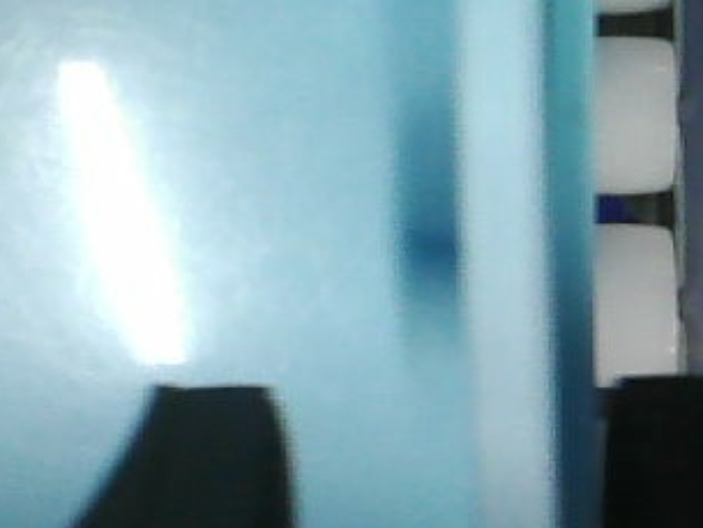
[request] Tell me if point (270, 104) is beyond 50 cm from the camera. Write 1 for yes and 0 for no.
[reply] 0
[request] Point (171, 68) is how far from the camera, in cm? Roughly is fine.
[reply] 20 cm
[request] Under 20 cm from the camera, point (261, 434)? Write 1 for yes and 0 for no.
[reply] 1
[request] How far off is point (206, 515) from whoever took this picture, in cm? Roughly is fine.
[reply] 9 cm
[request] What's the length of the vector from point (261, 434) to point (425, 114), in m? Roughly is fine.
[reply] 0.11 m
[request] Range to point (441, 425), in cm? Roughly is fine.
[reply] 18 cm
